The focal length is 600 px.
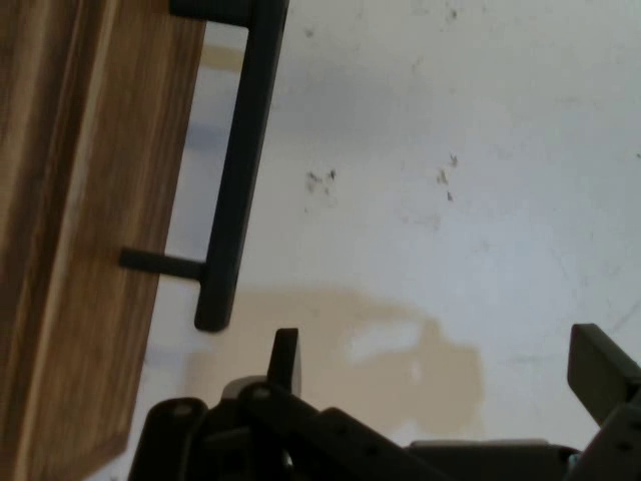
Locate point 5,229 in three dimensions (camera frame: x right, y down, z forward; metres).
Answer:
(-0.113, -0.004, 0.218)

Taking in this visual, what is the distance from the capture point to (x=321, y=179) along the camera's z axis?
35.2 cm

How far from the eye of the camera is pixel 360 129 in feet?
1.156

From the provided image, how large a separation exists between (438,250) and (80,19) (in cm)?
21.4

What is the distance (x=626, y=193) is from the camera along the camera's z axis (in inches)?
13.36

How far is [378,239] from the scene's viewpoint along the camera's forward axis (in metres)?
0.348

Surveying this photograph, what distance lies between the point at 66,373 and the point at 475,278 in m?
0.215

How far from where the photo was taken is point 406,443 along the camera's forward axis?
339 mm

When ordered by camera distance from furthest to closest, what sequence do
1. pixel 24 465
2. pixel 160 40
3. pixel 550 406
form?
pixel 550 406 > pixel 160 40 > pixel 24 465

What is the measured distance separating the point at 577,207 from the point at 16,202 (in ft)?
0.918

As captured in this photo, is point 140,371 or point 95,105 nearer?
point 95,105

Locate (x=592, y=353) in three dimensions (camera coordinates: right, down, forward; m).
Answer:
(0.070, 0.029, 0.157)

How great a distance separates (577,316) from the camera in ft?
1.106

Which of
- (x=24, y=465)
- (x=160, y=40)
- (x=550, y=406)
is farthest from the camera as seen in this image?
(x=550, y=406)

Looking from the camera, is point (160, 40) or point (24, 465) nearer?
point (24, 465)

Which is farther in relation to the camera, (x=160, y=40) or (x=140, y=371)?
(x=140, y=371)

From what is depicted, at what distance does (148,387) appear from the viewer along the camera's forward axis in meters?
0.353

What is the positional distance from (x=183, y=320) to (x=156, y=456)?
25.3 cm

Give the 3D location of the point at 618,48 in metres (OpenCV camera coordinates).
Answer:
(0.168, -0.108, 0.345)

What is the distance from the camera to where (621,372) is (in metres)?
0.139

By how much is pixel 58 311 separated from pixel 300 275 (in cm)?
14.4

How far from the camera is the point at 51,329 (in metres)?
0.235

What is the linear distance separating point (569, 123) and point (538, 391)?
0.150 m
